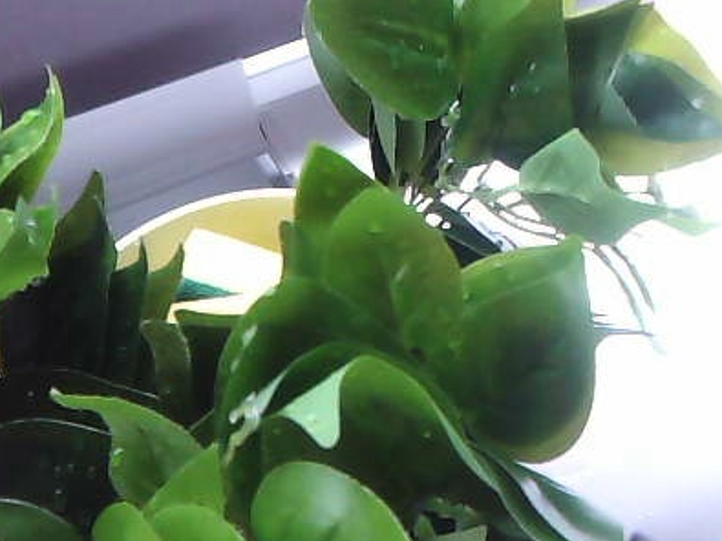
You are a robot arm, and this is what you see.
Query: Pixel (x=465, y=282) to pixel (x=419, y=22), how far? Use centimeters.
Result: About 9.0 cm
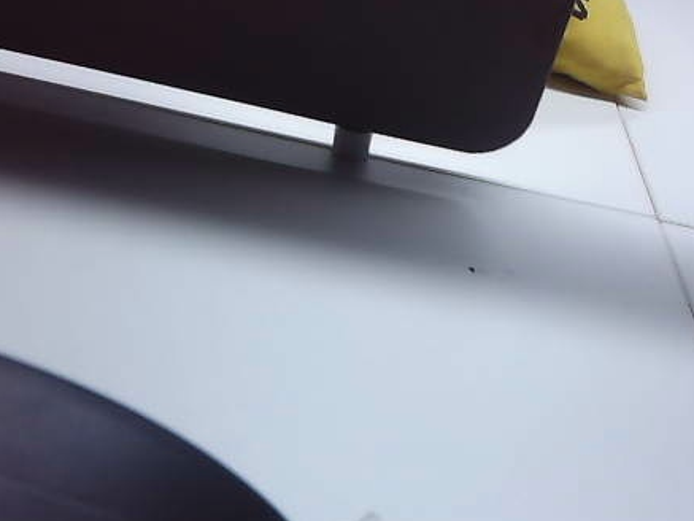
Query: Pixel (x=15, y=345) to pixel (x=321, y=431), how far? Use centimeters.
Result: About 12.8 cm
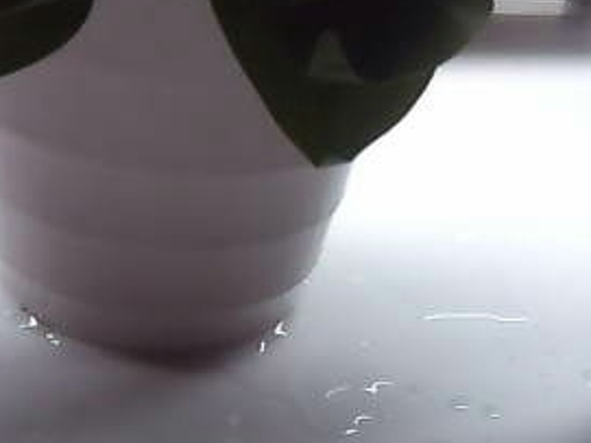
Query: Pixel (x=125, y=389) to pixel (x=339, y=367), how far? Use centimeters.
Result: About 7.5 cm
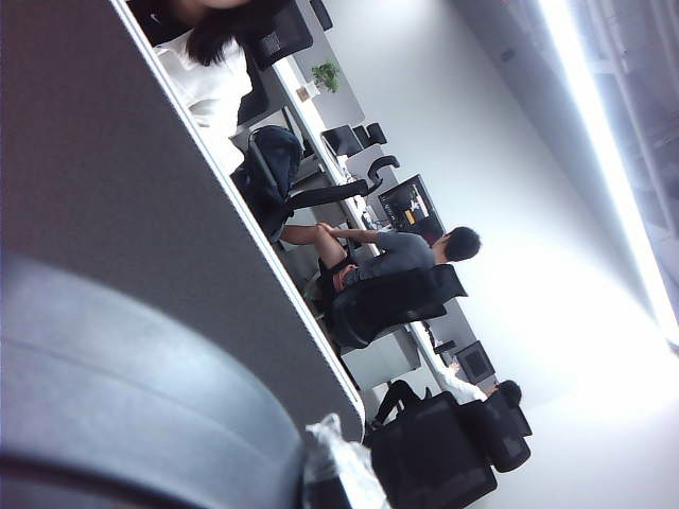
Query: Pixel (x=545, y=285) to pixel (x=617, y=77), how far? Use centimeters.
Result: About 177.4 cm
